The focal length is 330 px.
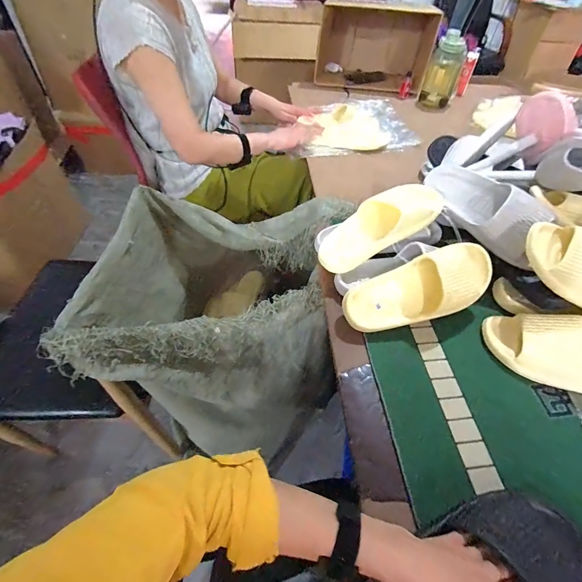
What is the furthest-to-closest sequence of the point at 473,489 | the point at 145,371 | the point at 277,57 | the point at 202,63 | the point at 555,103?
the point at 277,57
the point at 202,63
the point at 555,103
the point at 145,371
the point at 473,489

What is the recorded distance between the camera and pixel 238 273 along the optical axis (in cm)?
111.2

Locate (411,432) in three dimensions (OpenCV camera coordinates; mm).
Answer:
(167, 196, 458)

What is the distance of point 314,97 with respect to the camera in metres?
1.21

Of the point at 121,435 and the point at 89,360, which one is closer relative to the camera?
the point at 89,360

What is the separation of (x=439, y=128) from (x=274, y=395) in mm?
1005

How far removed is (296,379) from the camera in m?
0.87

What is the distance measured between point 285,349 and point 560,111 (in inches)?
30.02

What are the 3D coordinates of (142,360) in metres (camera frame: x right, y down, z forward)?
(-0.267, 0.124, 0.595)

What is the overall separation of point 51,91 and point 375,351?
2.09 metres

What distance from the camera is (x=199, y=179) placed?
101.4 centimetres

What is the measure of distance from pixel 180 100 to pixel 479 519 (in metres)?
1.03

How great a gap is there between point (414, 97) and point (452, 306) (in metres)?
1.04

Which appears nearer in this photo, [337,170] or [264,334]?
[264,334]

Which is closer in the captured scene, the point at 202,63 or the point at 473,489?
the point at 473,489

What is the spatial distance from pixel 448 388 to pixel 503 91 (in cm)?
131.3

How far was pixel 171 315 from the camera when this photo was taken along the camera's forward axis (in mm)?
853

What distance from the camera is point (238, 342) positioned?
686mm

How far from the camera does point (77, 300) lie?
552 mm

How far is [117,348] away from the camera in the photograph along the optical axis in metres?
0.55

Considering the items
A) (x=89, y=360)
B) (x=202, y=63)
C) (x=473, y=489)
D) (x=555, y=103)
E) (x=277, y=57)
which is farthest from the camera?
(x=277, y=57)

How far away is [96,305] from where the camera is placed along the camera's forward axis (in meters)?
0.58

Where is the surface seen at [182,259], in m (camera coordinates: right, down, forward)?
(-0.317, -0.092, 0.969)
